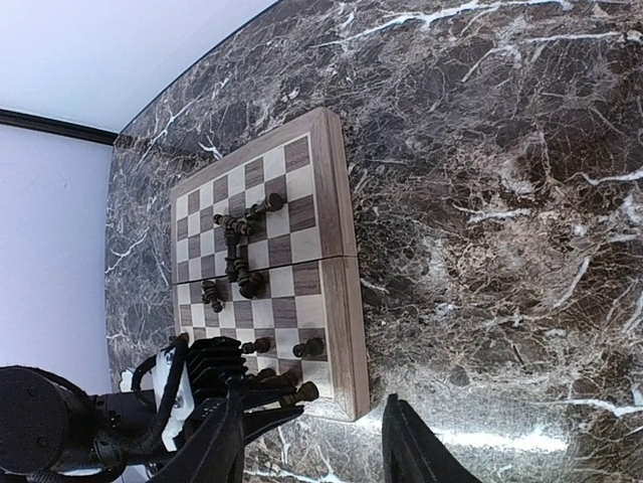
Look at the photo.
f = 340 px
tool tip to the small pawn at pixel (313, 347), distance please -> 19.3 cm
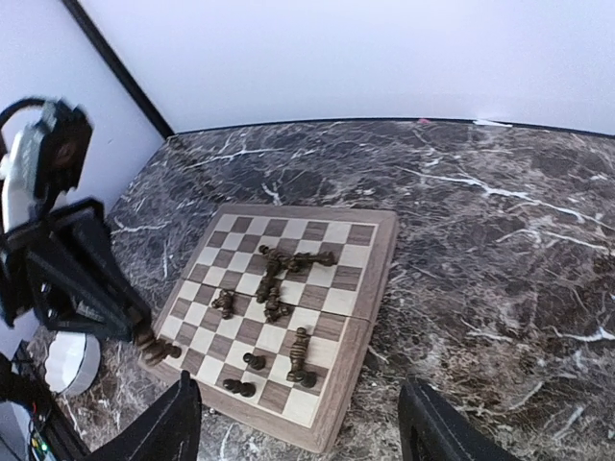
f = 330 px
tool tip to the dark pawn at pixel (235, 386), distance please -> 23.7 cm
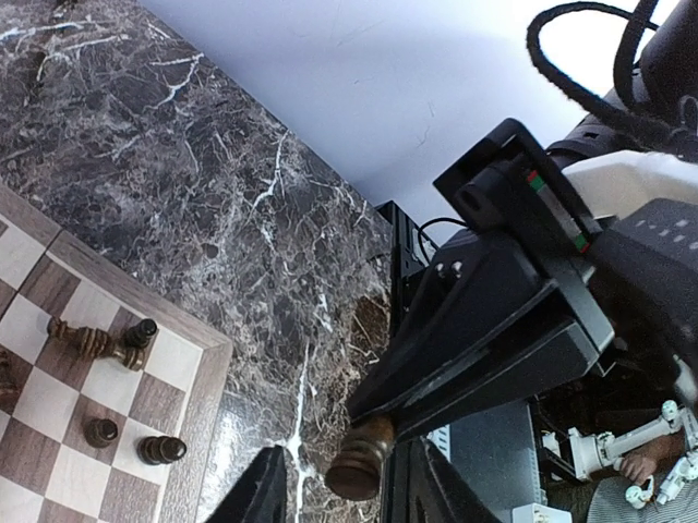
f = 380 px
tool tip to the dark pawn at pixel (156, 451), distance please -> 11.8 cm
